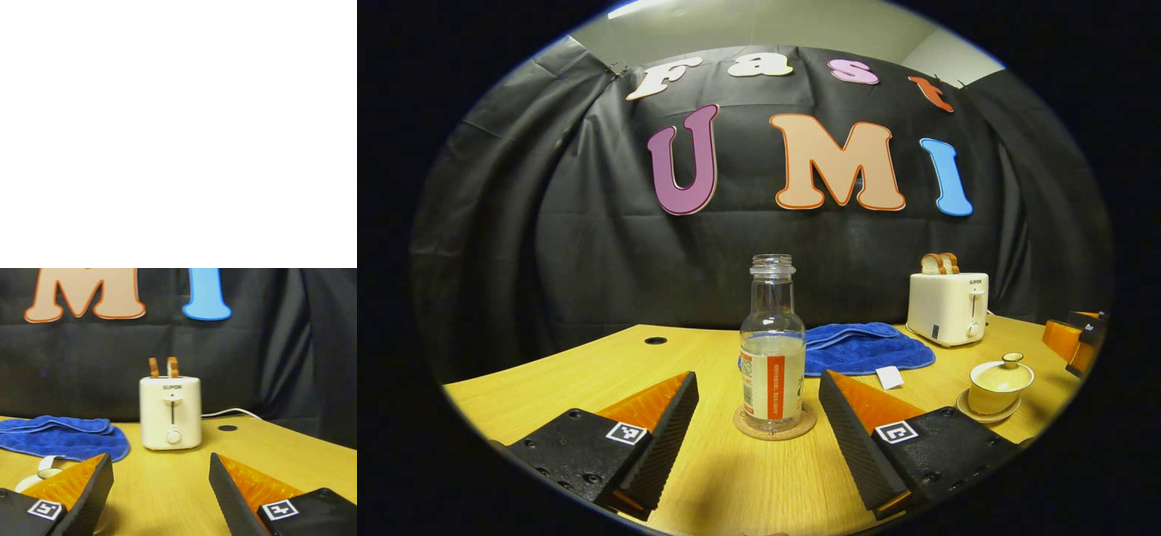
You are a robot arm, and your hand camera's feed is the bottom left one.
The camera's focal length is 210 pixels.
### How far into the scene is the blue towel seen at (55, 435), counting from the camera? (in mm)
416 mm, roughly.

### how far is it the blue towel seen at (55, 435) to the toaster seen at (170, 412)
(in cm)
Roughly 27.3 cm in a straight line.

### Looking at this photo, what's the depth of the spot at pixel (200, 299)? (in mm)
589 mm or so.

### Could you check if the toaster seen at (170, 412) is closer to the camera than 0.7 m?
Yes.

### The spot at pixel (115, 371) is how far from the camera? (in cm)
Roughly 59.1 cm.

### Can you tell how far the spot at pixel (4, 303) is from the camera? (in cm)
That's 41.6 cm.

